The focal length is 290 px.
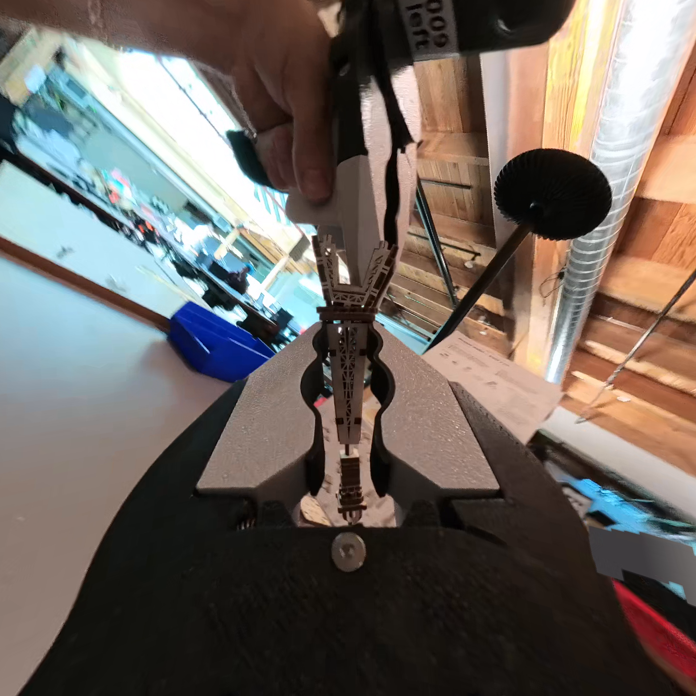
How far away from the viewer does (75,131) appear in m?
4.030

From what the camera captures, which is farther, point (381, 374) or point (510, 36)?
point (510, 36)

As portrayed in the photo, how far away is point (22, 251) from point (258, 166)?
666 millimetres

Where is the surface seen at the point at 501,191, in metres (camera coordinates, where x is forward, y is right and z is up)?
(1.190, 0.627, 0.636)

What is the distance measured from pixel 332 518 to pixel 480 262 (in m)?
4.929

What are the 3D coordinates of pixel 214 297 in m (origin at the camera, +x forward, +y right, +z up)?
(3.988, -1.829, 0.696)

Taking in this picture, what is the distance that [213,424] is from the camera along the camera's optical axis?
7.8cm

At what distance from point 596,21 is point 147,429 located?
7.779ft

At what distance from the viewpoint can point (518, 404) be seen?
631 millimetres

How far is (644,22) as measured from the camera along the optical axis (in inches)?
43.27

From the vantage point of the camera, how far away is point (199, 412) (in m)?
0.506

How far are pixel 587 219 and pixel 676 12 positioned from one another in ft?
2.652

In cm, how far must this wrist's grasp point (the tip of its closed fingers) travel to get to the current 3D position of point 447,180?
419.5

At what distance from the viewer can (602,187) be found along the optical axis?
945 mm

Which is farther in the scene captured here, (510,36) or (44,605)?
(44,605)

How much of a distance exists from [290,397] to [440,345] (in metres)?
0.749

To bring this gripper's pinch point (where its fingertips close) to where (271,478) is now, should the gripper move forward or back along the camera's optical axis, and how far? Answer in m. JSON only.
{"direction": "back", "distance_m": 0.088}

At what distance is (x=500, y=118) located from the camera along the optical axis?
152.1 centimetres

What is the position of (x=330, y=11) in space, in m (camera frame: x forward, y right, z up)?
(2.469, -0.146, 2.846)

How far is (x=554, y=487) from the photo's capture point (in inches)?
2.51

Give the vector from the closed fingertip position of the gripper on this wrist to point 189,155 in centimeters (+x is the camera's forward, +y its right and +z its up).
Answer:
(463.1, -259.8, 314.2)

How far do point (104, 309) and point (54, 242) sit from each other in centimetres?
28.8

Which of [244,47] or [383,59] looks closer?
[383,59]

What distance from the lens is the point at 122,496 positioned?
0.269 m

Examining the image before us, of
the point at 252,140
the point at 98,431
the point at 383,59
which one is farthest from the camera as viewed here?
the point at 98,431

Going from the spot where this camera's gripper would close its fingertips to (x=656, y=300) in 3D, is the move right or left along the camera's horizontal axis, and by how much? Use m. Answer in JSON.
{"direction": "right", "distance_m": 2.827}

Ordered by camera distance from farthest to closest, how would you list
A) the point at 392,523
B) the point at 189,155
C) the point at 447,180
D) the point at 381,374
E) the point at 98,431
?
the point at 189,155, the point at 447,180, the point at 392,523, the point at 98,431, the point at 381,374
